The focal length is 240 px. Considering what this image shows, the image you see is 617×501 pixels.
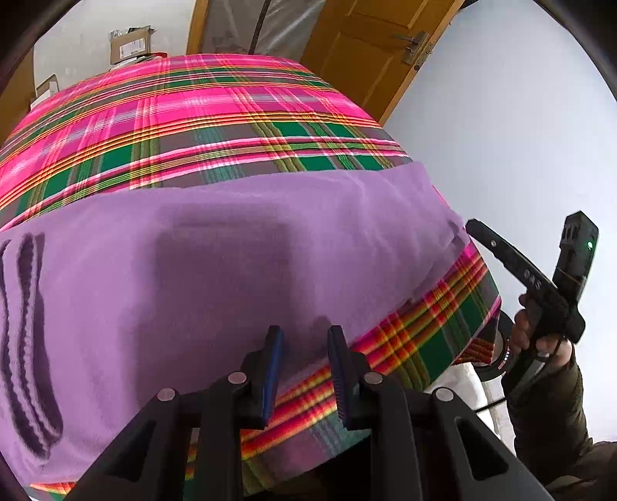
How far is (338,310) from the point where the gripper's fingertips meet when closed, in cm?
3.3

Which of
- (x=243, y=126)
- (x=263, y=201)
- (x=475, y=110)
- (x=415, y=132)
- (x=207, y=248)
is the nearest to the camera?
(x=207, y=248)

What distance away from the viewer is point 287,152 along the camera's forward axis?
0.23 meters

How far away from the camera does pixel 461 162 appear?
81.4 cm

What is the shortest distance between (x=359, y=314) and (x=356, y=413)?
0.10 meters

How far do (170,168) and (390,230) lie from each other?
207mm

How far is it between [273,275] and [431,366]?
150 mm

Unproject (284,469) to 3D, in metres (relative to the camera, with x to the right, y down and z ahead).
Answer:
(-0.013, 0.122, 0.107)

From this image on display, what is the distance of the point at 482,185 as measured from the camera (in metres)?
0.77

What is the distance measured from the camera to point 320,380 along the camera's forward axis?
5.54 inches

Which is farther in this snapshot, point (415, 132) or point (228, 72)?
point (415, 132)

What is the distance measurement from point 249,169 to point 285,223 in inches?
3.43

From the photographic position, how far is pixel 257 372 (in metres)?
0.09

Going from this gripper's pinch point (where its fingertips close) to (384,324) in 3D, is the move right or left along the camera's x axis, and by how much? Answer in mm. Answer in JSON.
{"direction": "right", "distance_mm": 61}

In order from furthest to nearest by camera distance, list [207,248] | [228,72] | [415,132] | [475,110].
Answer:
[415,132]
[475,110]
[228,72]
[207,248]

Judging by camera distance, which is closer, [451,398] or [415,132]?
[451,398]

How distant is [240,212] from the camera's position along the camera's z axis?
15.4 centimetres

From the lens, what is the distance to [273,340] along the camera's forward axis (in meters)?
0.11

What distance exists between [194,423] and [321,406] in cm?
9.0

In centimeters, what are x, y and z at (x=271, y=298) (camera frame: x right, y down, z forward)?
(-2.0, 1.7, 14.0)

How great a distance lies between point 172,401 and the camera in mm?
64

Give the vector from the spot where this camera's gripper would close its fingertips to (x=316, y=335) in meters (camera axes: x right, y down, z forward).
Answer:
(0.007, 0.005, 0.012)

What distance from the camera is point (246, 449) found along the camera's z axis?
0.351 feet

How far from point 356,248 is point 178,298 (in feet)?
0.41

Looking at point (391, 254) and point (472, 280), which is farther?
point (472, 280)

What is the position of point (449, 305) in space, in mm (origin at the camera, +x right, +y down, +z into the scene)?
(145, 35, 207)

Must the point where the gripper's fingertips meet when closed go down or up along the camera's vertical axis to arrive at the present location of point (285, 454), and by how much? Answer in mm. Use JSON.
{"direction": "down", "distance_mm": 77}
